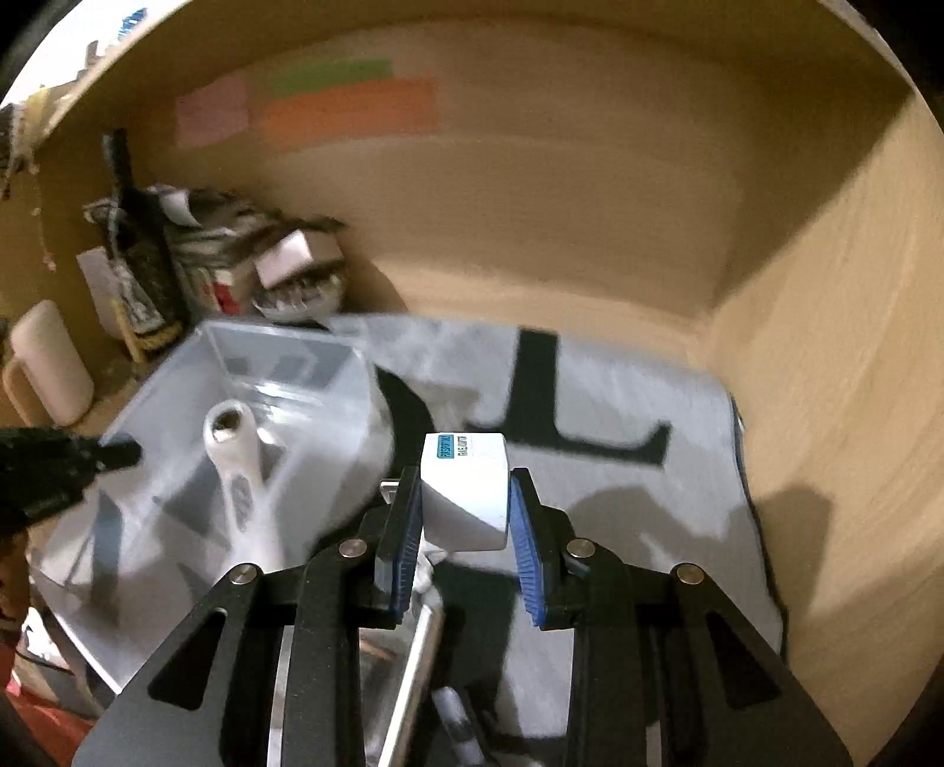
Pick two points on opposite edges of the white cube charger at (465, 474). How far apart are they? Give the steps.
Actual span ≈ 4.2 cm
Opposite edges: (465, 432), (465, 551)
Span in pixels = 551 - 432 = 119 px
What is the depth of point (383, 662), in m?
0.145
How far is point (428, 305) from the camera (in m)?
0.420
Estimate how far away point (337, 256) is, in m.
0.381
